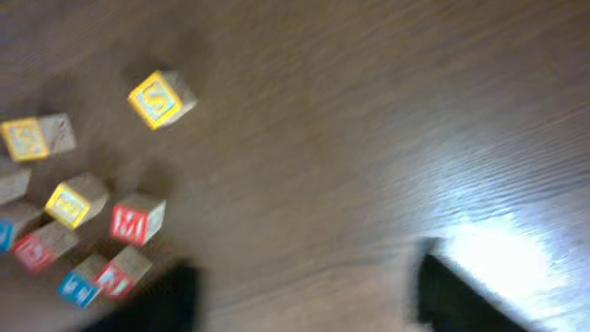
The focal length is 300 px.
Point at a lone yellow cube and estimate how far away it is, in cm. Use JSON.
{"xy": [159, 100], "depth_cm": 21.8}
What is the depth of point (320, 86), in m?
0.24
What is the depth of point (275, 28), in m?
0.23
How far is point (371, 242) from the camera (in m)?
0.27
